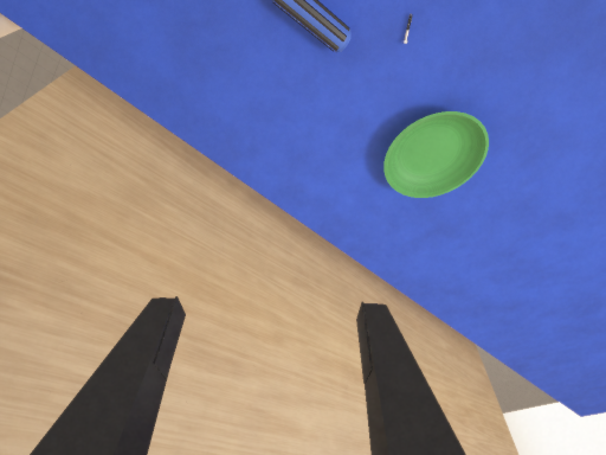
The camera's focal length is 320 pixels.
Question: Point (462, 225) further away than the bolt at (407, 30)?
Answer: Yep

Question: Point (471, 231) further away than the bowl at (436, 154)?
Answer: Yep

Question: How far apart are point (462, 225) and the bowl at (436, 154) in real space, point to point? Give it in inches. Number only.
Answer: 5.5

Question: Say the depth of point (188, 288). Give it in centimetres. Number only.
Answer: 56.0

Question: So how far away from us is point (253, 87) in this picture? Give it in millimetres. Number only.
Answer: 309

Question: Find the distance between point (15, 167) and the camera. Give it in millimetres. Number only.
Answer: 458

